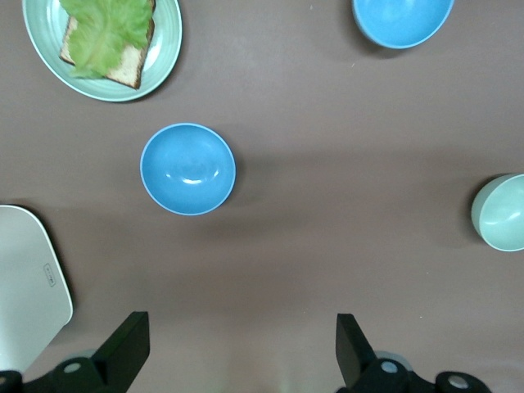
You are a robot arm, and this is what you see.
(1) For the blue bowl near [188, 169] to reach the green plate near [169, 46], which vertical direction in the image does it need to move?
a. down
b. up
Solution: b. up
(2) To be horizontally centred in the wrist-camera photo, does the green plate near [169, 46] need to move right or left?
a. right
b. left
Solution: a. right
(3) in the photo, which way should the gripper shift sideways to get in line with the blue bowl near [188, 169]?
a. right
b. left
Solution: b. left
